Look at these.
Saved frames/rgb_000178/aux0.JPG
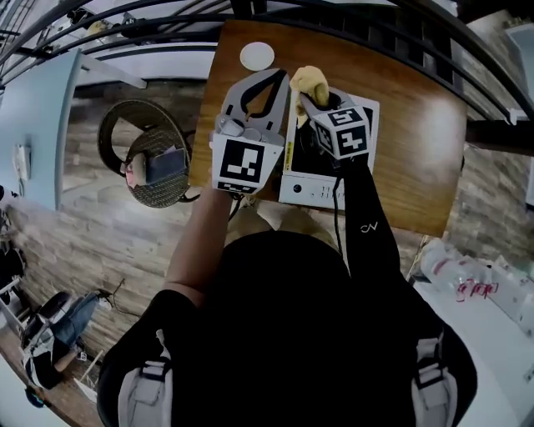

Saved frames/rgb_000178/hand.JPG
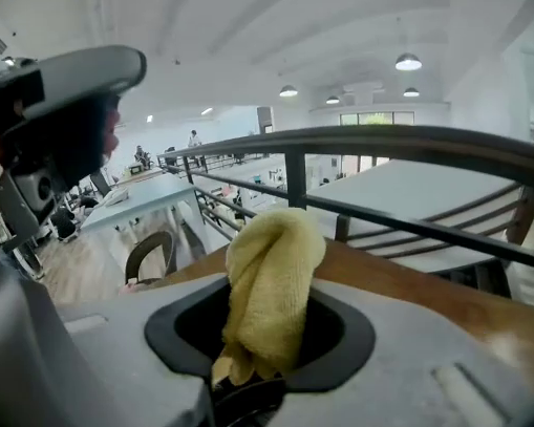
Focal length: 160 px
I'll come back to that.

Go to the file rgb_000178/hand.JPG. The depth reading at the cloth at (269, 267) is 3 in.
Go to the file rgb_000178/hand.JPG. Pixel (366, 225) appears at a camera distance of 71 in.
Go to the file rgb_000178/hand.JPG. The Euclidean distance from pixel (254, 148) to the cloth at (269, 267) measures 23 in.
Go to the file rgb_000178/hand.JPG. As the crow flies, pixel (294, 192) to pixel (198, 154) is 34 in.
